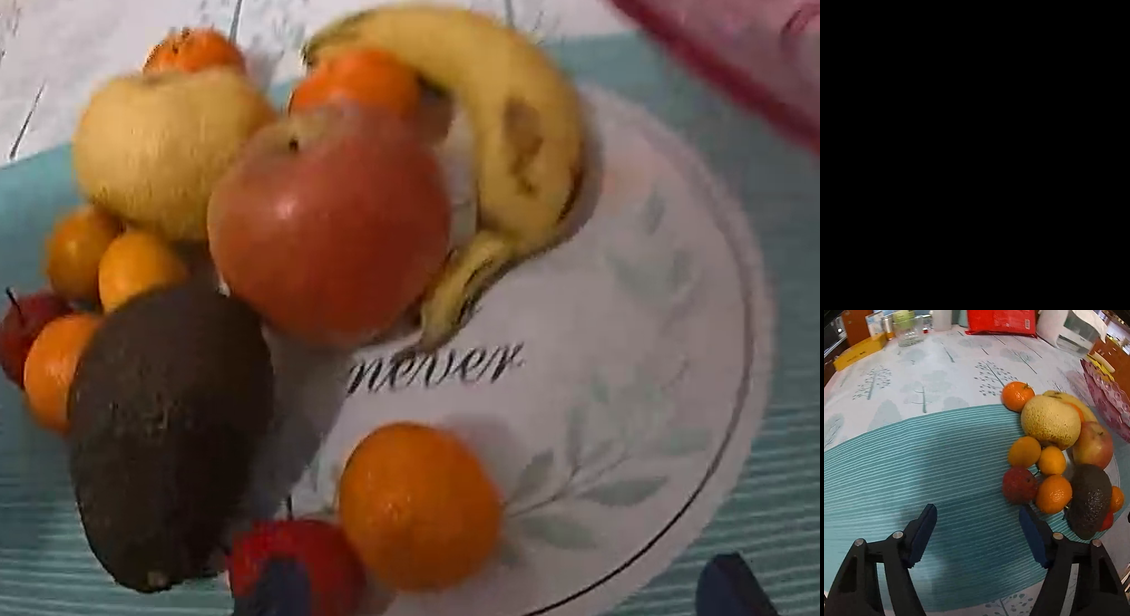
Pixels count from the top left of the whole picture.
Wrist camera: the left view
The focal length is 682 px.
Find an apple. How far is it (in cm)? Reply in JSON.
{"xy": [330, 226], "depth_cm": 15.8}
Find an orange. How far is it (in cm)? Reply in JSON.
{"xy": [419, 504], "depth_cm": 15.0}
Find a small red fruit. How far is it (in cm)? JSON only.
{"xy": [337, 573], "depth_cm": 15.5}
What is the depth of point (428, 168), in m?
0.17
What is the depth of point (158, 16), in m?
0.29
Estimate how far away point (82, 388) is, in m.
0.15
